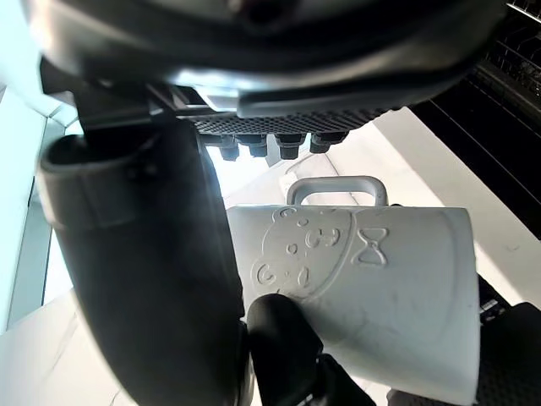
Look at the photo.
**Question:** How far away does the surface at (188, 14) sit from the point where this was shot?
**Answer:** Approximately 40 mm

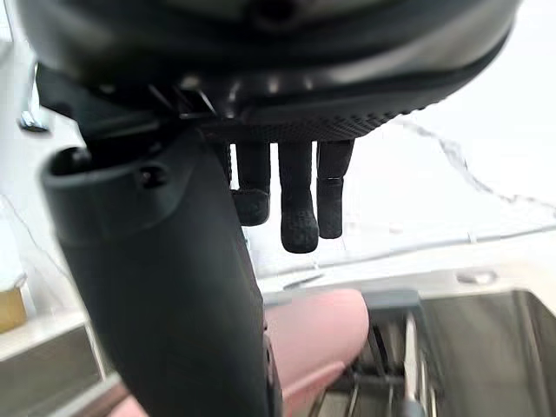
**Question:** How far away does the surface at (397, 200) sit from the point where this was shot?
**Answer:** Approximately 340 mm

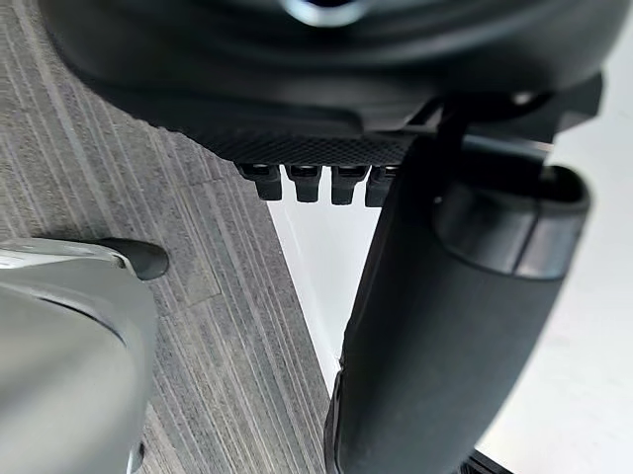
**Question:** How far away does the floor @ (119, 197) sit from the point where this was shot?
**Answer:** Approximately 479 mm

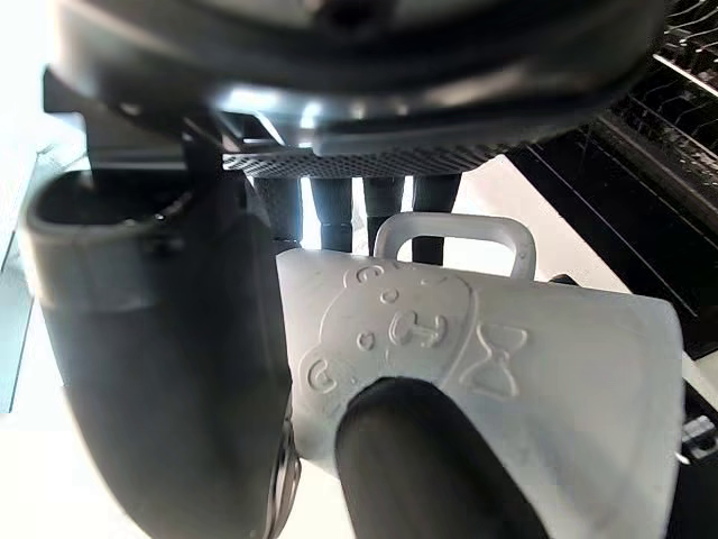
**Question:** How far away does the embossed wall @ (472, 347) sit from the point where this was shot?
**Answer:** Approximately 65 mm

